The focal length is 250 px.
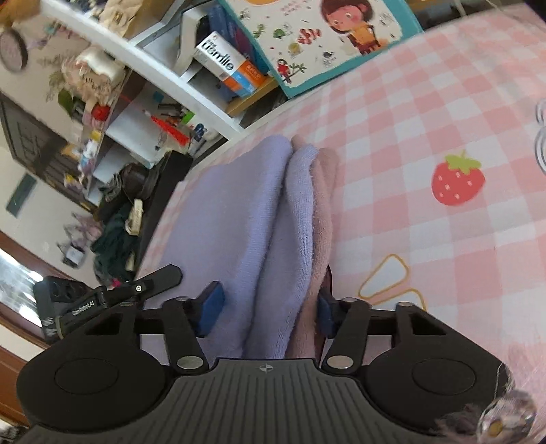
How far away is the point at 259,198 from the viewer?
16.3 cm

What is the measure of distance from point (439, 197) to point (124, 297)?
0.239 meters

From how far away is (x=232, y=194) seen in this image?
0.624 ft

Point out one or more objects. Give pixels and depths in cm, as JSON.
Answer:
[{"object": "checked cloth", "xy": [427, 101], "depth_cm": 17.0}]

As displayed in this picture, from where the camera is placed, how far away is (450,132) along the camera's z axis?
0.461 ft

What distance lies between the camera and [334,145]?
9.40 inches

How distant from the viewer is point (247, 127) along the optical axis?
48.4 centimetres

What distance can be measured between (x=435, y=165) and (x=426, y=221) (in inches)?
1.76

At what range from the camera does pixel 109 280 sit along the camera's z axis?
75.3 centimetres

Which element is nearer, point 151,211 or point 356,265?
point 356,265

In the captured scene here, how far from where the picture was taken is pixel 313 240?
5.26 inches

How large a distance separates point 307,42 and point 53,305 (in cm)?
46.4

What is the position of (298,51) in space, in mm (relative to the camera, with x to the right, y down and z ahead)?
(52, -267, 317)

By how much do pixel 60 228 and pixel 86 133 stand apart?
155.6cm

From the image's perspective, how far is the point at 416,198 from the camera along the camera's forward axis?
0.469ft

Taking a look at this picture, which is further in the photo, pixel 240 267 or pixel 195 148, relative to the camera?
pixel 195 148

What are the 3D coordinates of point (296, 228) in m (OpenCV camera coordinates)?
(0.017, 0.001, 0.134)

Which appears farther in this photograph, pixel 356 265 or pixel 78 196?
pixel 78 196
